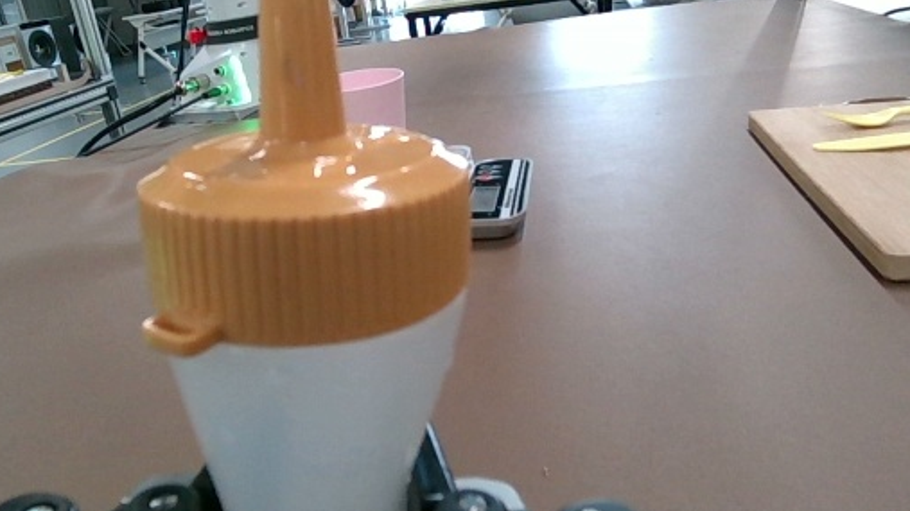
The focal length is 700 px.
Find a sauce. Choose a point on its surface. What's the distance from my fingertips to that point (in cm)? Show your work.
Where the fingertips would meet: pixel (341, 449), depth ≈ 16.4 cm
Sauce: pixel (306, 357), depth ≈ 8.9 cm
Ahead = object depth - fingertip depth = 8.9 - 16.4 = -7.5 cm
Right of the fingertips ≈ 0.0 cm
Down from the fingertips ≈ -3.9 cm
Straight-line distance = √(ahead² + right² + down²) = √((-7.5)² + 0.0² + (-3.9)²) = 8.5 cm
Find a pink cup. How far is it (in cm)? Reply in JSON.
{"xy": [377, 95], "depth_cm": 51.5}
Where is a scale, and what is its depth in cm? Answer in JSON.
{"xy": [498, 196], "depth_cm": 54.5}
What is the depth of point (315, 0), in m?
0.097
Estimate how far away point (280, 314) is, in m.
0.087
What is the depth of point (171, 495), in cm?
11.7
